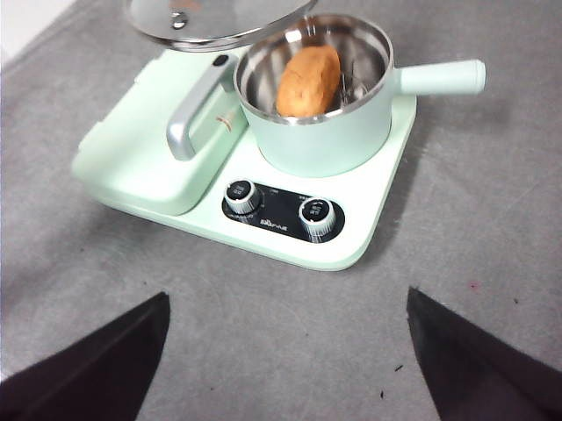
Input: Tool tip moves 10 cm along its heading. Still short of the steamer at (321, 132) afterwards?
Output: Yep.
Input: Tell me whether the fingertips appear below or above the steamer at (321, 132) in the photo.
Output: Below.
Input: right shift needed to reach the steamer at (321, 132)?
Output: Yep.
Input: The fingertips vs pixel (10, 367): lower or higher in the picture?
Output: Higher.
